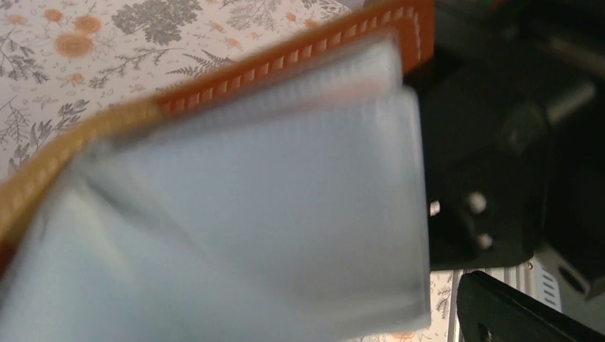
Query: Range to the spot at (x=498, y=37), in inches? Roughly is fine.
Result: 3 inches
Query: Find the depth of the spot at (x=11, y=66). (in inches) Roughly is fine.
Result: 14 inches
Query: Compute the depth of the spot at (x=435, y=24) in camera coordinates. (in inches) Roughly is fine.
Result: 3 inches
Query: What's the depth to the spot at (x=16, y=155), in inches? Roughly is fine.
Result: 12 inches
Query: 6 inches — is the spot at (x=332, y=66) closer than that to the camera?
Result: yep
